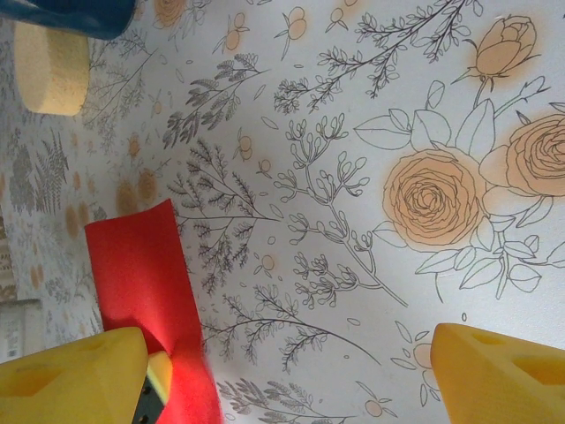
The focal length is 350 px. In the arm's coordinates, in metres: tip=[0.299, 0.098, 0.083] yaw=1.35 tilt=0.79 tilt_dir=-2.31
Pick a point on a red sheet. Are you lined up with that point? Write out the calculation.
Red sheet: at (142, 266)
Going straight down, the gripper lands at: (400, 282)
Offset right in the picture ≈ -0.190 m
Offset up in the picture ≈ -0.016 m (measured parallel to the ground, though from here the point appears above the landing spot)
Picture right, in the arm's axes = (cos(yaw), sin(yaw)) = (cos(1.35), sin(1.35)) = (0.219, 0.976)
Picture up, in the arm's axes = (-sin(yaw), cos(yaw)) = (-0.976, 0.219)
Move = offset right × picture right + offset up × picture up = -0.190 × (0.219, 0.976) + (-0.016) × (-0.976, 0.219) = (-0.026, -0.189) m
Target = tip + move = (0.299, 0.098) + (-0.026, -0.189) = (0.273, -0.091) m
Length of the move = √((-0.026)² + (-0.189)²) = 0.191 m
Lined up (within 0.02 m)? 0.191 ≥ 0.02, so no
